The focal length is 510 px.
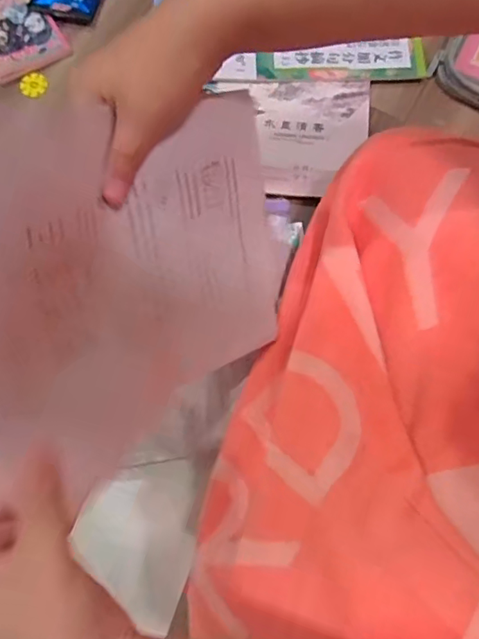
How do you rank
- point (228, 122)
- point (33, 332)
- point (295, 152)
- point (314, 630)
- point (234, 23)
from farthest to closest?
1. point (295, 152)
2. point (228, 122)
3. point (314, 630)
4. point (234, 23)
5. point (33, 332)

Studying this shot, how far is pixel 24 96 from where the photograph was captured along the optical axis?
2.005 ft

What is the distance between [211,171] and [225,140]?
0.023 metres

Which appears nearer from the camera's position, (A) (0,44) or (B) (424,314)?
(B) (424,314)

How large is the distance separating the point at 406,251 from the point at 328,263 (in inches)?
2.50

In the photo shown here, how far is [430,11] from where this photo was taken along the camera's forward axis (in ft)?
0.971

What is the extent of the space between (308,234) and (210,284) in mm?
122

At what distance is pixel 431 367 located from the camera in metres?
0.397

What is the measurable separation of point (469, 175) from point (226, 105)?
0.197m

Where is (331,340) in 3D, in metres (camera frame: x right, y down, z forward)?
(0.077, 0.017, 0.424)

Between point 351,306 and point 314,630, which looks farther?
point 351,306

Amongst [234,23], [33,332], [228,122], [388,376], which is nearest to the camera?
[33,332]

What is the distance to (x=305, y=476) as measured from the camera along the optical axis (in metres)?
0.381

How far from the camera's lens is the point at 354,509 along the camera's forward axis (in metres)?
0.355

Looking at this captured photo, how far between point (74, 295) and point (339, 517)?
9.13 inches

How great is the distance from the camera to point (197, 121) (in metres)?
0.347

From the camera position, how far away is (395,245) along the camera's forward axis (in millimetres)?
407

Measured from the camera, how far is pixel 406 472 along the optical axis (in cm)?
37.3

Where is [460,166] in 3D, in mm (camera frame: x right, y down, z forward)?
(175, -121, 405)

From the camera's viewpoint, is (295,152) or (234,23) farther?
(295,152)

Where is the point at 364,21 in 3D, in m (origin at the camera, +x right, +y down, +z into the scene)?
(0.072, -0.172, 0.298)

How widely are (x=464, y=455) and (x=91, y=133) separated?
0.356 m

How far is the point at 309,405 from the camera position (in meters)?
0.412
